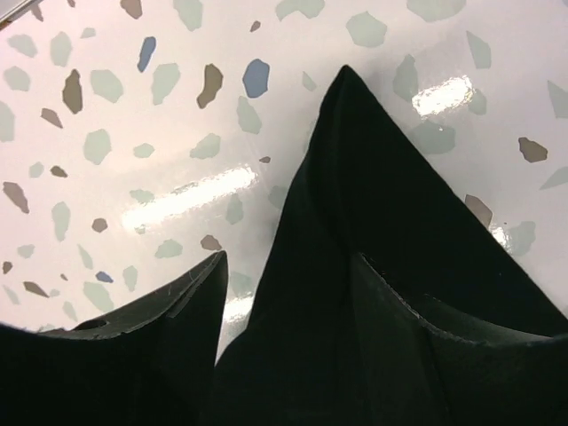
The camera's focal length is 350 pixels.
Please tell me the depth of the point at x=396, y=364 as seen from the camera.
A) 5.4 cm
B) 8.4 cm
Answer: B
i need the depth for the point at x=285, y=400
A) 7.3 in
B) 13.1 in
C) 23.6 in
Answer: A
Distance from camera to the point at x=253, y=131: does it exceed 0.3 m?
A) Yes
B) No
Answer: B
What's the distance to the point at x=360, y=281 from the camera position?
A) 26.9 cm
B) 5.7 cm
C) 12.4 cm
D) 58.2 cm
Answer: C
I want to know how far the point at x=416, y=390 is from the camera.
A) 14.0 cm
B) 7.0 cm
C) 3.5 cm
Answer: B
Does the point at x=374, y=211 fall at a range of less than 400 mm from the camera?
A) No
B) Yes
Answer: B
